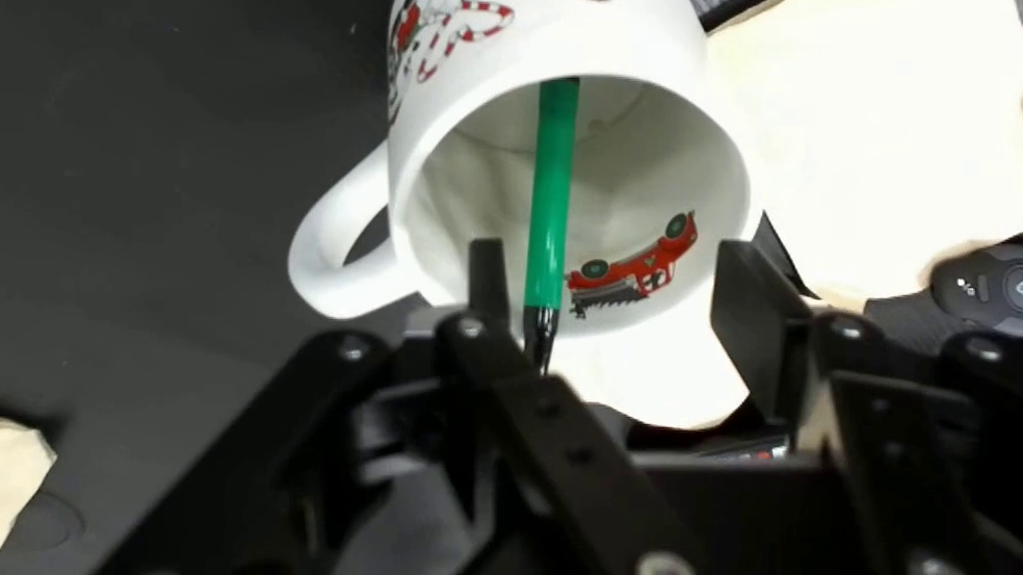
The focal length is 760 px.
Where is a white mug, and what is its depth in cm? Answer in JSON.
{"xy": [646, 40], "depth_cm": 17.0}
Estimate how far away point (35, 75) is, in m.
0.272
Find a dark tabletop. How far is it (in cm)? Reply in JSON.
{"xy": [141, 107], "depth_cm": 28.2}
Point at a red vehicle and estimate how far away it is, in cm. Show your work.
Pixel: (640, 263)
Edge pixels: (573, 303), (698, 237)
Size in pixels = √((698 - 573)² + (303 - 237)²) = 141 px
Physical size ≈ 3.9 cm
Depth = focal length × physical size / size in pixels = 760 × 3.9 / 141 = 21.0 cm
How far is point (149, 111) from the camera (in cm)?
28.3
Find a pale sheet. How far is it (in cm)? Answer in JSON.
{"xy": [891, 107], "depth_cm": 28.6}
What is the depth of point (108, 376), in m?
0.373
